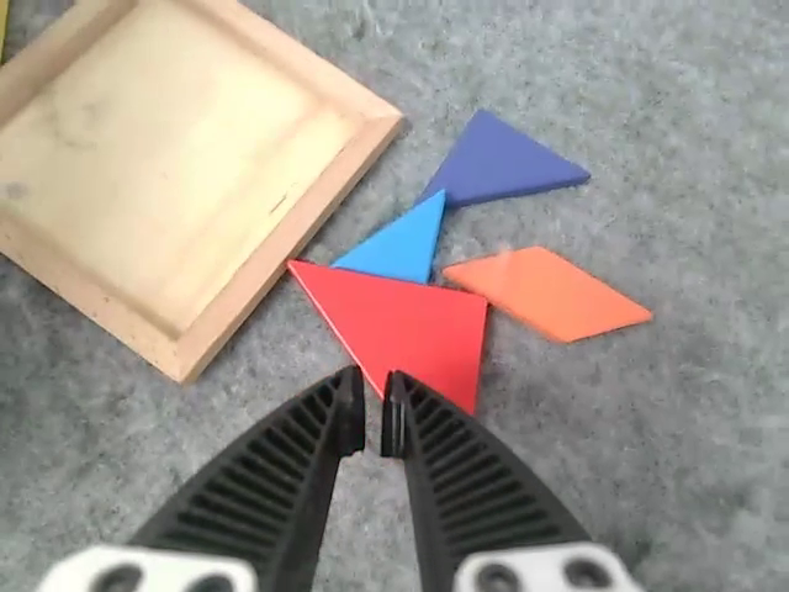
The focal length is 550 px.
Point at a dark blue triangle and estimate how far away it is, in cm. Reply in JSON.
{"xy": [506, 167], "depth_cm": 20.3}
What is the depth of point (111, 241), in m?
0.19
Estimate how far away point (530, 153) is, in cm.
20.5
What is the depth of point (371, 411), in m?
0.18
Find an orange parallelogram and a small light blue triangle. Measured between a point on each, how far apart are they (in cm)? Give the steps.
Orange parallelogram: at (546, 292), depth ≈ 18.9 cm
Small light blue triangle: at (395, 247), depth ≈ 18.8 cm
Offset in the image plane ≈ 5.4 cm
Depth offset = 18.9 - 18.8 = 0.1 cm
Distance = √(offset in the image plane² + depth offset²) = √(5.4² + 0.1²) = 5.4 cm
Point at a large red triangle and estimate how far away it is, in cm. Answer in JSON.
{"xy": [402, 327], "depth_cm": 18.2}
